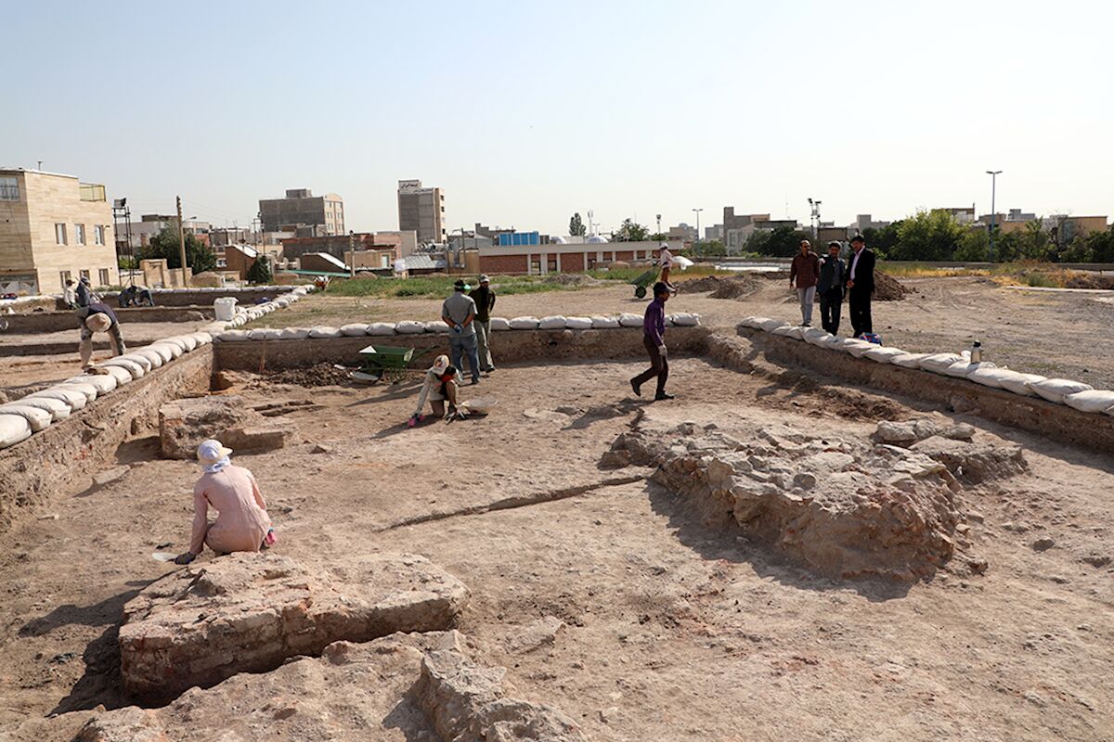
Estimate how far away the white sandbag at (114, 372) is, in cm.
872.7
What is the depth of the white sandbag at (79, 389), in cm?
775.0
